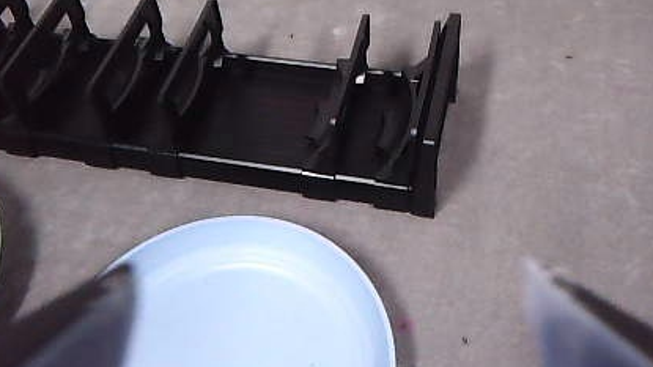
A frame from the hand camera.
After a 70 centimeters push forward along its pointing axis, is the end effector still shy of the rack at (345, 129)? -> nope
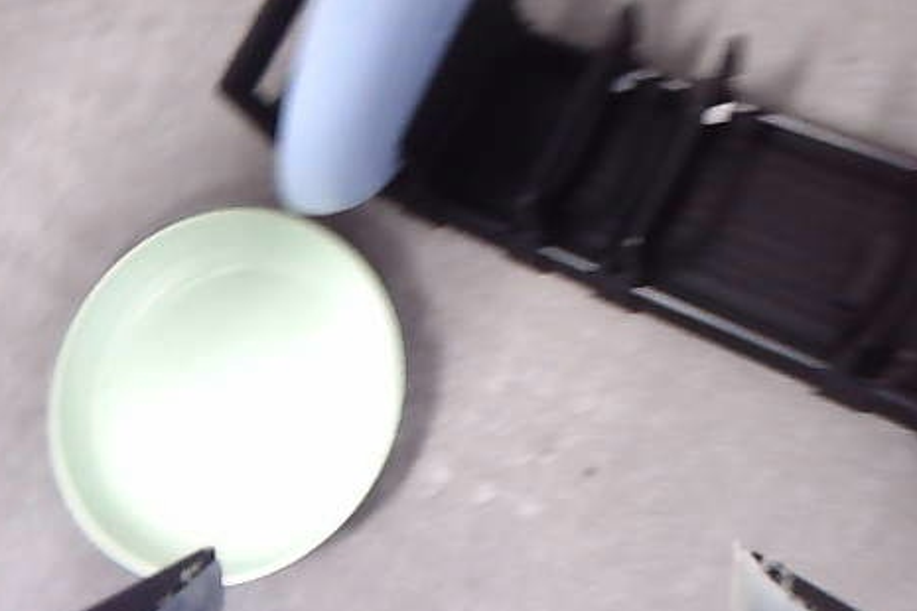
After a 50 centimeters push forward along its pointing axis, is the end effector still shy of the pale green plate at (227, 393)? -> nope
